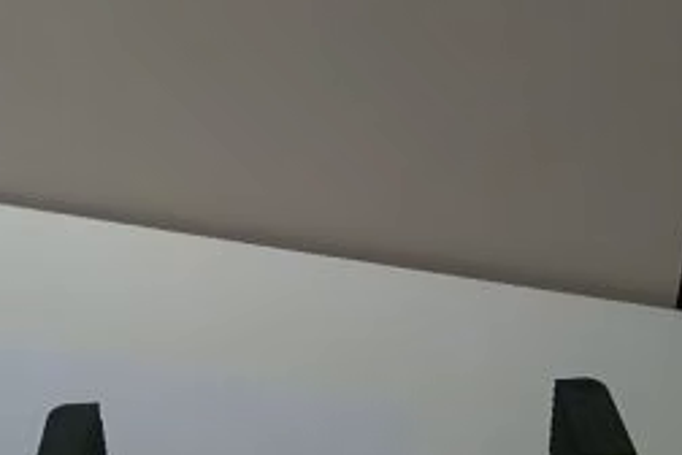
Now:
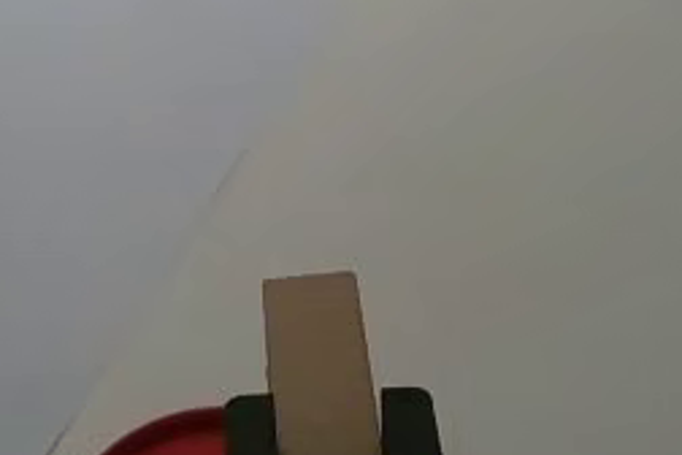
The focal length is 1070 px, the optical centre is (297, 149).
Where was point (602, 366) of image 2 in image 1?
out of view
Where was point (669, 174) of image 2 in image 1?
out of view
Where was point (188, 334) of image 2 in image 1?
out of view
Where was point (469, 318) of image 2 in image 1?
out of view
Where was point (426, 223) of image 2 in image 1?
out of view
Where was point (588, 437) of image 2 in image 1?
out of view
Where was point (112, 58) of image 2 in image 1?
out of view
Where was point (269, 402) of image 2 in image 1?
out of view
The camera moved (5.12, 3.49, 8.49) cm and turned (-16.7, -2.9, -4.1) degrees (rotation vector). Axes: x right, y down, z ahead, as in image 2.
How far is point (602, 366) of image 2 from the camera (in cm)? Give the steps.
In image 1: out of view, so can't triangulate
Depth: about 25.8 cm
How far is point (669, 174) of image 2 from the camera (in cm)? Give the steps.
In image 1: out of view, so can't triangulate
Depth: about 31.4 cm
